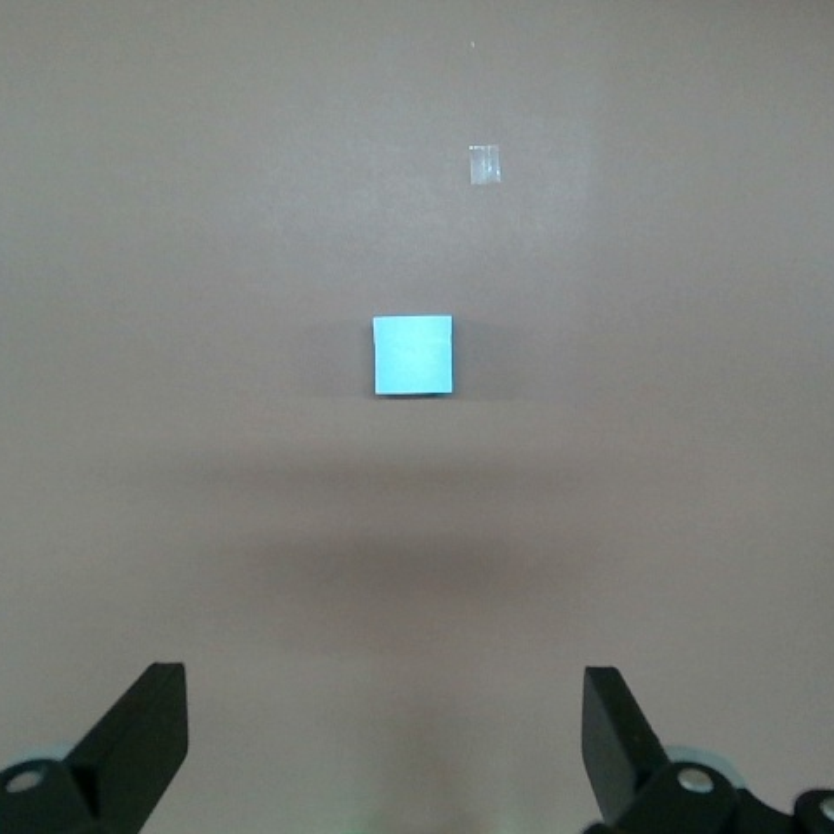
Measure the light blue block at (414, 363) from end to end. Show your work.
Physical size ~ 6.1 cm
Endpoints: (413, 317), (415, 394)
Size in the image = sqrt((415 - 413)**2 + (394 - 317)**2) = 77 px
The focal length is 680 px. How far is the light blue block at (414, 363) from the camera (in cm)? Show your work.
Distance from the camera = focal length * physical size / size in the image = 680 * 6.1 / 77 = 53.9 cm
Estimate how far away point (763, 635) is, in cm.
63.8
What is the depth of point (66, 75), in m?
0.540
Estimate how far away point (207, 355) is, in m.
0.581
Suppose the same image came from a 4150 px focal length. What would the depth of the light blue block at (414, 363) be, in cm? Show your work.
Distance from the camera = focal length * physical size / size in the image = 4150 * 6.1 / 77 = 328.8 cm
